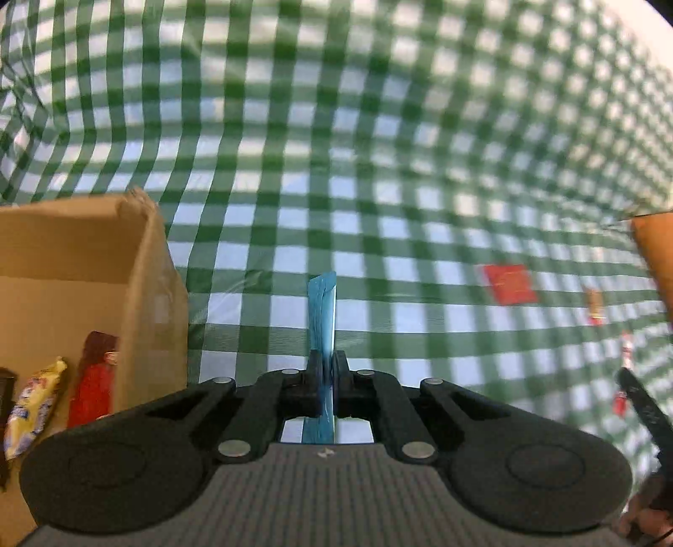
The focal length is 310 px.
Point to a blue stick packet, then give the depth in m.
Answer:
[322, 316], 0.147 m

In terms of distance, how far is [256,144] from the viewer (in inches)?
14.95

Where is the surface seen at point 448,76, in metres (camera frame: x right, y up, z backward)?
(0.160, 0.272, -0.329)

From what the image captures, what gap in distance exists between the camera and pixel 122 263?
21.0 cm

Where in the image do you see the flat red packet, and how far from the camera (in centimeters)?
(509,283), 34.9 centimeters

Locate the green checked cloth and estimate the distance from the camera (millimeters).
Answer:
(379, 168), 400 millimeters

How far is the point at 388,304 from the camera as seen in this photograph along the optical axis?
1.014 feet

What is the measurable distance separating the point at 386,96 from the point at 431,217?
0.171 metres

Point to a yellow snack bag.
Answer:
(32, 406)

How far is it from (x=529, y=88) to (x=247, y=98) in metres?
0.405

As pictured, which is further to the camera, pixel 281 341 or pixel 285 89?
pixel 285 89

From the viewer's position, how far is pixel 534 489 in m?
0.039

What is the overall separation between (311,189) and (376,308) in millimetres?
169

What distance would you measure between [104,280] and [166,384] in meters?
0.122

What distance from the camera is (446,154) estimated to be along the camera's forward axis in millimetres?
415

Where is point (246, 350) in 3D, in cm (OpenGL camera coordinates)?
(-7.2, -6.1, -26.5)

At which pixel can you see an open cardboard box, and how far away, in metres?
(84, 269), 0.214 metres

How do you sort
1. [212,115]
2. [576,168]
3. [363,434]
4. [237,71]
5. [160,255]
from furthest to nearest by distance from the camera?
1. [576,168]
2. [212,115]
3. [237,71]
4. [363,434]
5. [160,255]

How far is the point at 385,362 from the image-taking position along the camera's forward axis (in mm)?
277

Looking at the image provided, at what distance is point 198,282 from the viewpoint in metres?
0.291

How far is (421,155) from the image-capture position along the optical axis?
0.415 metres

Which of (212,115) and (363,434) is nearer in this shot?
(363,434)

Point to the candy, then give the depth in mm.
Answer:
[595,303], 358 mm
